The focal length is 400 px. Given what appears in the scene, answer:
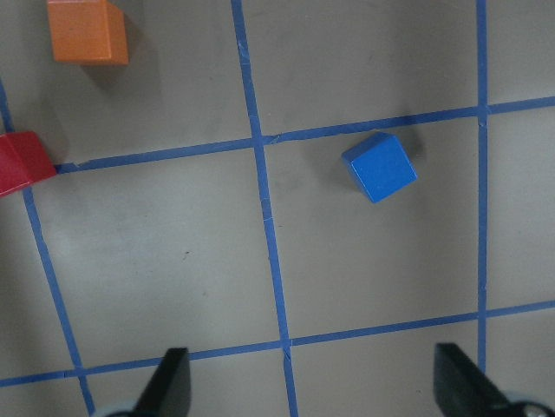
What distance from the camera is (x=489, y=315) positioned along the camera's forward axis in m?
0.483

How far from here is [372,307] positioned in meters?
0.473

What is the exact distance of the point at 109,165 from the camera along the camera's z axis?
417mm

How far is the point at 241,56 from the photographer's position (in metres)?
0.397

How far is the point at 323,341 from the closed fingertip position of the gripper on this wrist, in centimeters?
34.0

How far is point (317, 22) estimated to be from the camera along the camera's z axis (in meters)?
0.392

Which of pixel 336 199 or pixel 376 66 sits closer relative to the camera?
pixel 376 66

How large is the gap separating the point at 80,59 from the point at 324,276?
326 millimetres

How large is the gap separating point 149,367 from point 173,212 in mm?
196

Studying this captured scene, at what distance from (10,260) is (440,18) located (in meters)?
0.517

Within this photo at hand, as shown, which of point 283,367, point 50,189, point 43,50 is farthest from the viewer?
point 283,367

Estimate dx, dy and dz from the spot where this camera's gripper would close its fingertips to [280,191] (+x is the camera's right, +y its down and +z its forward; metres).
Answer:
(-0.013, -0.075, 0.273)

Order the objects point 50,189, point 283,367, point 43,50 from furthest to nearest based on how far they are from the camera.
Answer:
point 283,367 → point 50,189 → point 43,50

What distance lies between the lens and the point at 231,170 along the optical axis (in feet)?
1.393

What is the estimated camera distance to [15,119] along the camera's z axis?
40.1cm

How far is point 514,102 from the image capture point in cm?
42.1

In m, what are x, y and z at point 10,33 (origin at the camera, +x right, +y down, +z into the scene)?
(-0.261, -0.165, 0.381)

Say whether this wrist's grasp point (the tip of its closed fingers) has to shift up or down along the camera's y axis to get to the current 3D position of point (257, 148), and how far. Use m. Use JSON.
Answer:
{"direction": "up", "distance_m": 0.120}

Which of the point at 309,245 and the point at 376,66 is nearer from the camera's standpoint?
the point at 376,66

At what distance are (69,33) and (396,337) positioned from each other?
1.525 ft

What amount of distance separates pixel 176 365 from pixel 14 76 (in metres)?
0.391

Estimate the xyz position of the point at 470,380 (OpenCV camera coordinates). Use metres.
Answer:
(0.055, 0.051, 0.118)

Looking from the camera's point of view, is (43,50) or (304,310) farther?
(304,310)

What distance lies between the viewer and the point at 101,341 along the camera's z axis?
0.466 meters

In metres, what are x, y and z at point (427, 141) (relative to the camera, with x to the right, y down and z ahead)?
(0.155, -0.069, 0.427)

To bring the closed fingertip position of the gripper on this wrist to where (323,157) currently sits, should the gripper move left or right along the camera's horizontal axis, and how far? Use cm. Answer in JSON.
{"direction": "right", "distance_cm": 3.2}

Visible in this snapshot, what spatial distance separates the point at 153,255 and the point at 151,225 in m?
0.035
